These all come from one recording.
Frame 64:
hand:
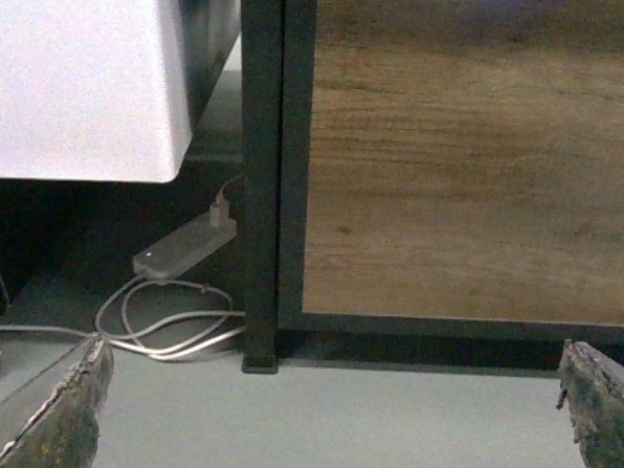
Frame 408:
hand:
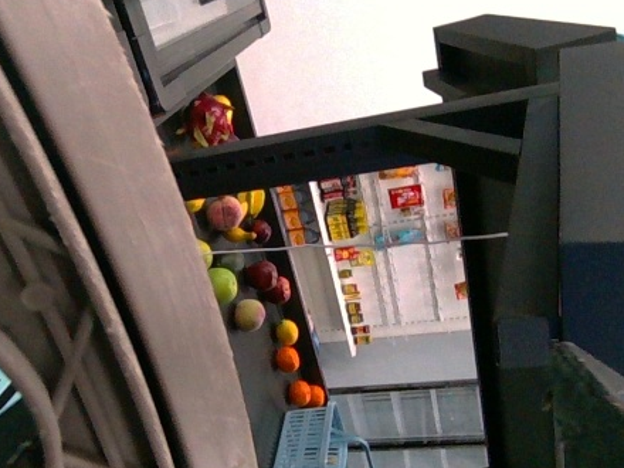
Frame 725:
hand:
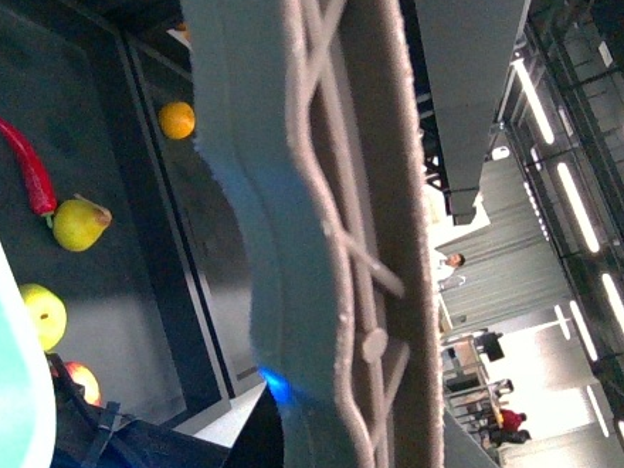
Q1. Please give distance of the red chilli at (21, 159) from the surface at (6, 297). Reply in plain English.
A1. Measured point to point, the red chilli at (21, 159) and the surface at (6, 297) are 0.59 m apart.

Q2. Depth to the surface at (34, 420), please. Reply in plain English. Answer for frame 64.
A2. The z-distance from the camera to the surface at (34, 420) is 0.07 m.

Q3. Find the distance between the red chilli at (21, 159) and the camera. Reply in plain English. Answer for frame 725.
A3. From where the picture was taken, the red chilli at (21, 159) is about 0.72 m away.

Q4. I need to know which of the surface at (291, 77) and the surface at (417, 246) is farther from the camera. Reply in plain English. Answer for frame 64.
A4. When the surface at (291, 77) and the surface at (417, 246) are compared by camera distance, the farther is the surface at (417, 246).

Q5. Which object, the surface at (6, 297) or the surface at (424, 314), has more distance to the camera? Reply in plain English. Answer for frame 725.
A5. Of the surface at (6, 297) and the surface at (424, 314), the more distant from the viewpoint is the surface at (6, 297).

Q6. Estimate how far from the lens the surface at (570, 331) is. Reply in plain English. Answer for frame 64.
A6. The surface at (570, 331) lies at roughly 0.76 m from the camera.

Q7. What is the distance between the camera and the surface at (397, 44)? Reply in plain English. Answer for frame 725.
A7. Along the camera's viewing axis, the surface at (397, 44) is 0.06 m out.

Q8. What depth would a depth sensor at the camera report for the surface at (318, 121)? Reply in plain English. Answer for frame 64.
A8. In camera coordinates, the surface at (318, 121) has a depth of 0.60 m.

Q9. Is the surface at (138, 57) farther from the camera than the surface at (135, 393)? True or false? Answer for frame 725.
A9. True.

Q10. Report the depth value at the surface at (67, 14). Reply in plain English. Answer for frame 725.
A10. The distance from the camera to the surface at (67, 14) is 0.89 m.

